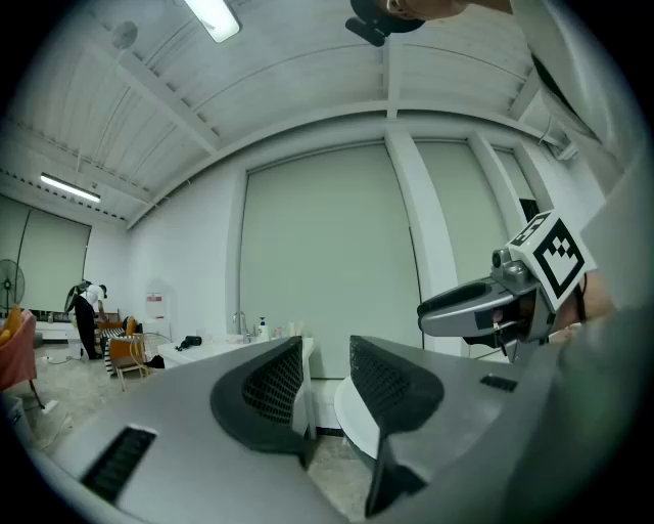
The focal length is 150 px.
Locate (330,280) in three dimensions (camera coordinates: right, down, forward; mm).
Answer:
(24, 157, 1228)

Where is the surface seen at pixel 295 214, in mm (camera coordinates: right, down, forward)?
(-297, -441, 1397)

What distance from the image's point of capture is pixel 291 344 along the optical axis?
0.082 metres

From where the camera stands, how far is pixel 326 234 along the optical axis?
1.303 m

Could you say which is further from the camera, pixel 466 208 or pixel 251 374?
pixel 466 208

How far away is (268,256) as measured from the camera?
54.01 inches

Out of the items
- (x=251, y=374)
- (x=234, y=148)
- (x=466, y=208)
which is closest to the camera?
(x=251, y=374)

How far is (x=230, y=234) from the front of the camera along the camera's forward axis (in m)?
1.348

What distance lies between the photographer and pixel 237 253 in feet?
4.628

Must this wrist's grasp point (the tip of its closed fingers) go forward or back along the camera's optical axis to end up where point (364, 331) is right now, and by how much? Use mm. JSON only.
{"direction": "forward", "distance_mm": 1002}

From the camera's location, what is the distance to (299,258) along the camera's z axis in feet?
4.297

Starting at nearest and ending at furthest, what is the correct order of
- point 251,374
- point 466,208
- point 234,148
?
1. point 251,374
2. point 466,208
3. point 234,148

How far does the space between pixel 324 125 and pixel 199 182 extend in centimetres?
180.7

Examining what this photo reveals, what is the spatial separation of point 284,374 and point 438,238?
1205 mm

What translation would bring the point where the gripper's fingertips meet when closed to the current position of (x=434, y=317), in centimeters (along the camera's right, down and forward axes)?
(10.6, 0.7, 3.0)

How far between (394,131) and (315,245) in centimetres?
137.5

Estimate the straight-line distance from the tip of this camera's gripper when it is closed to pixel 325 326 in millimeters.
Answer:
1161

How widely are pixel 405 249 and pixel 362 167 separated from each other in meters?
0.900

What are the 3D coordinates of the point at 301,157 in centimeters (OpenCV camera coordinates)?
(-28.4, -115.9, 151.4)

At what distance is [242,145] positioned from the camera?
136.9 cm

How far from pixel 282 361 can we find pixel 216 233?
68.33 inches

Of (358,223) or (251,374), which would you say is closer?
(251,374)

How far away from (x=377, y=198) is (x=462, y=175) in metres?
0.957

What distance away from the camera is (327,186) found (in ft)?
4.567

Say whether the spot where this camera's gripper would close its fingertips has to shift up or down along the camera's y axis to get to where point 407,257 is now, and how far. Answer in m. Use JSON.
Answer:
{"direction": "up", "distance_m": 0.085}

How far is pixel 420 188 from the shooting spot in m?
1.030

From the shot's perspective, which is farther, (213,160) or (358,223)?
(213,160)
